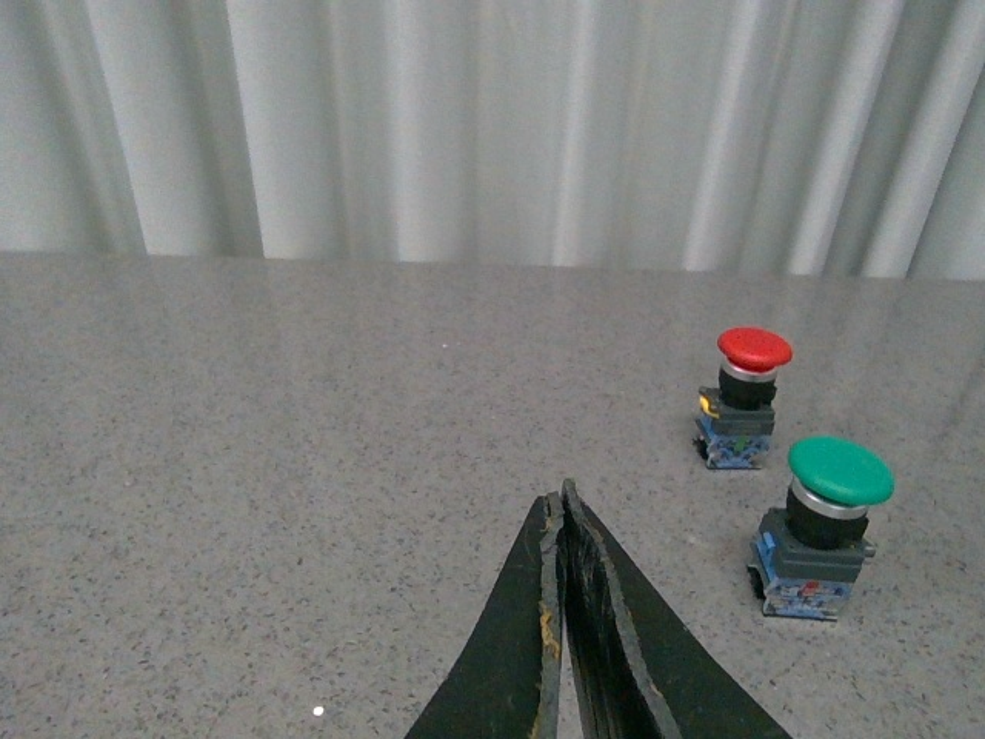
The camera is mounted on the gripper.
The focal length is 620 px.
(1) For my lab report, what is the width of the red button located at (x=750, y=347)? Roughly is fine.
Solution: around 0.04m
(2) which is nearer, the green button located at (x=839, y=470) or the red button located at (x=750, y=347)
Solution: the green button
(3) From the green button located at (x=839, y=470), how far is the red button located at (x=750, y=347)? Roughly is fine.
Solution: around 0.10m
